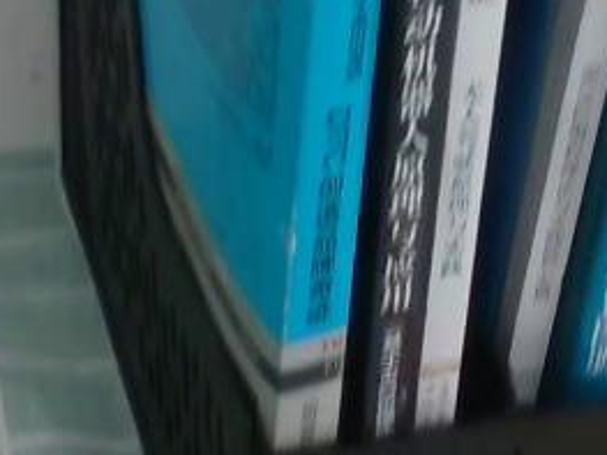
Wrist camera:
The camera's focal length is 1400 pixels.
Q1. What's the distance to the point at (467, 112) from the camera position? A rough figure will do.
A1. about 0.34m

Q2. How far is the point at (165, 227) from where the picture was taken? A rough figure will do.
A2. about 0.46m

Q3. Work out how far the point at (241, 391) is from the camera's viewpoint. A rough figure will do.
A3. about 0.40m

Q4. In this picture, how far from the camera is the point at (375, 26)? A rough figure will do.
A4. about 0.32m

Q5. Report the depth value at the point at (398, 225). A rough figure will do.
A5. about 0.36m

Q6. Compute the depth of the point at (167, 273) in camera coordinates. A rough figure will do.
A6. about 0.47m

